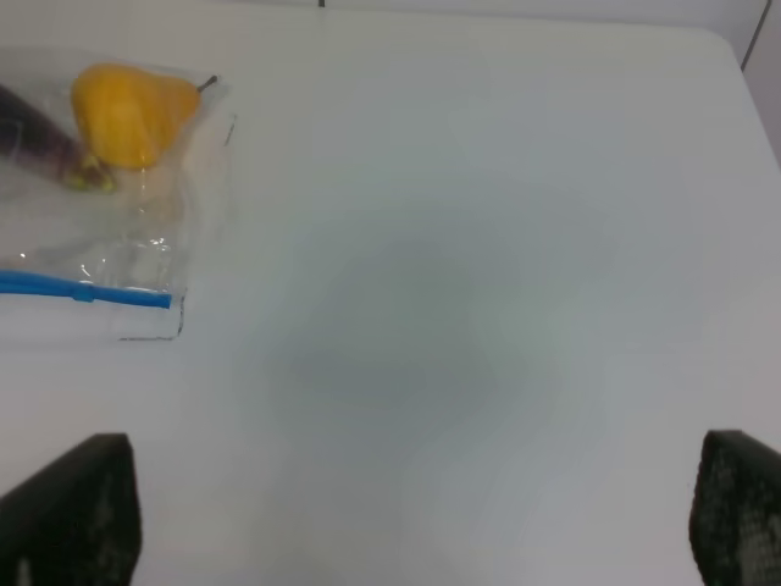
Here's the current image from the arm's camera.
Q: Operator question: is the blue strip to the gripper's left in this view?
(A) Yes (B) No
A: (A)
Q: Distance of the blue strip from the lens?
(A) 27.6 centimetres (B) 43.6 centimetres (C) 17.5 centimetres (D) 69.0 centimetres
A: (B)
